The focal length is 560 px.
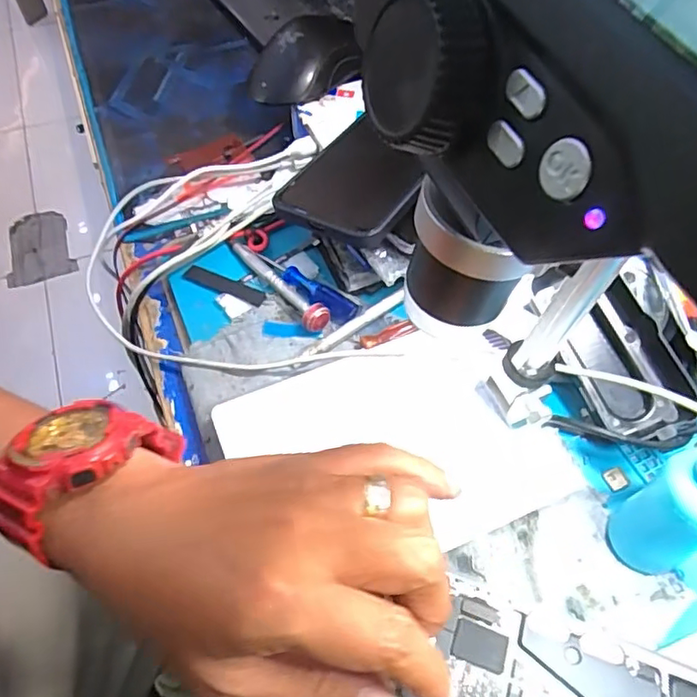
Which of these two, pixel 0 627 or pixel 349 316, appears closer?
pixel 349 316

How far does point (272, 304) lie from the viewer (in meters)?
0.366

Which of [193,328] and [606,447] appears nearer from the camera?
[606,447]

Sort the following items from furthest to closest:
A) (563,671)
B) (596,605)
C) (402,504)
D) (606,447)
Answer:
1. (606,447)
2. (596,605)
3. (563,671)
4. (402,504)

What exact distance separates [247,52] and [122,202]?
0.222 m

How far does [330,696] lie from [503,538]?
0.408 ft

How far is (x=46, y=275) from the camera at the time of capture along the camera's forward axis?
145.4 centimetres

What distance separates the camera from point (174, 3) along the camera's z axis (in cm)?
60.9

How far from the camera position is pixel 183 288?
0.377 meters

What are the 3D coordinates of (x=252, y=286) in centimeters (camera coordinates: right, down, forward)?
(-6.4, -4.1, 37.3)

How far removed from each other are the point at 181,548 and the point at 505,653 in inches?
5.74

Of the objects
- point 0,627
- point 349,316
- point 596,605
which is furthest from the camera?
point 0,627

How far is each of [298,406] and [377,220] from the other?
0.389 ft

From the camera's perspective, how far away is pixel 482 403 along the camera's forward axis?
31.5 centimetres

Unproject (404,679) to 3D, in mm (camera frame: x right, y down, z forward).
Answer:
(19, 110, 186)

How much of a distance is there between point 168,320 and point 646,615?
31.7 centimetres

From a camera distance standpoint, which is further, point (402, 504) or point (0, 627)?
point (0, 627)

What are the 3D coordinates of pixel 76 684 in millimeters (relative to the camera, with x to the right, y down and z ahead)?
(-226, 279, 465)

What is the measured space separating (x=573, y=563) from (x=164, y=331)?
10.83 inches

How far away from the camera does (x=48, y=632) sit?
17.75 inches

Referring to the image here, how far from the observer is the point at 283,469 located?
0.226m

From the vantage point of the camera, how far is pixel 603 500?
0.968 ft

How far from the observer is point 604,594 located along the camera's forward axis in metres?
0.270
